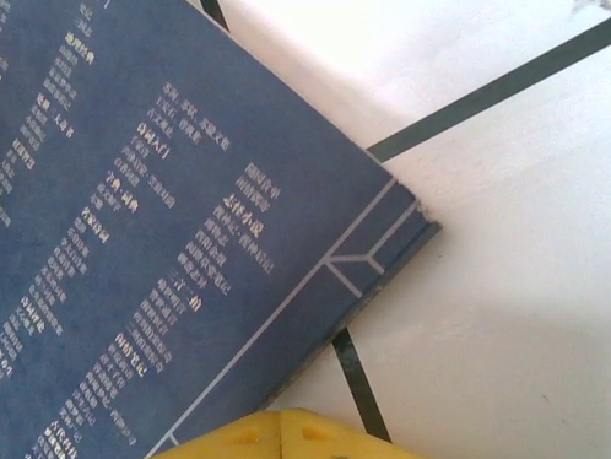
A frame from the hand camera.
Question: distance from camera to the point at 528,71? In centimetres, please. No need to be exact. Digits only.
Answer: 9

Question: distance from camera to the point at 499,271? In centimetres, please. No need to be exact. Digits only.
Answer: 8

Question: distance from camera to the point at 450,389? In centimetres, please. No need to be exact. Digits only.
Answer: 8

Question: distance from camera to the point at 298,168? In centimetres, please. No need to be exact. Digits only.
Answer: 9

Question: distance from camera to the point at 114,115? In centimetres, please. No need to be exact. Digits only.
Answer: 11

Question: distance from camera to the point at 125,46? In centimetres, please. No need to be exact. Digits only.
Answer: 11

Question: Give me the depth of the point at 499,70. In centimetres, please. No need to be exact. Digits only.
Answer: 9

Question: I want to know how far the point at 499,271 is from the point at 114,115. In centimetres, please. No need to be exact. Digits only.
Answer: 9

